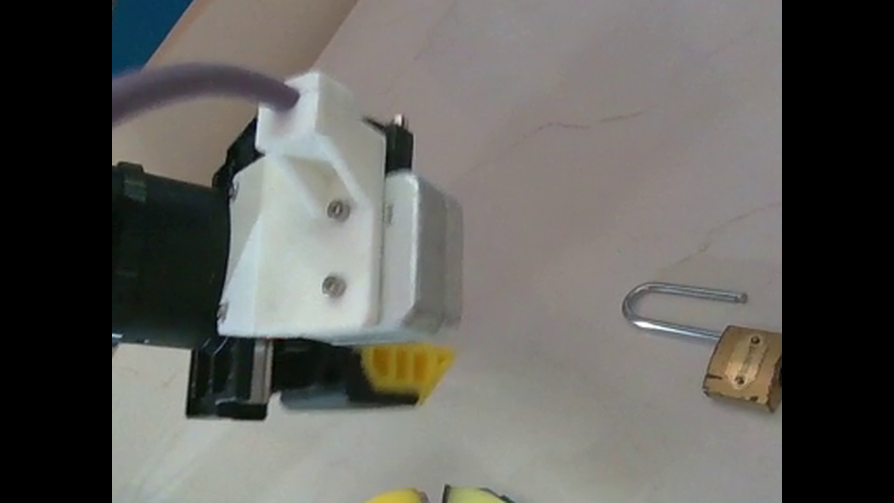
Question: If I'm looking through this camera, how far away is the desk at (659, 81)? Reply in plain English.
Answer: It's roughly 39.0 cm from the lens.

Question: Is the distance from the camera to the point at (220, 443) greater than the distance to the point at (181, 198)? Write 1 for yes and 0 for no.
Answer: 1

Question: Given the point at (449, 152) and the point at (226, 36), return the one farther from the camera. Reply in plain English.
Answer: That would be the point at (226, 36).

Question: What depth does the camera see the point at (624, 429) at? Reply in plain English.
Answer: Roughly 28.4 cm.

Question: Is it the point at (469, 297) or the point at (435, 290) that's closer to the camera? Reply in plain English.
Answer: It's the point at (435, 290).

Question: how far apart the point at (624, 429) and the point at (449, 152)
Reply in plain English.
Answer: approx 26.1 cm

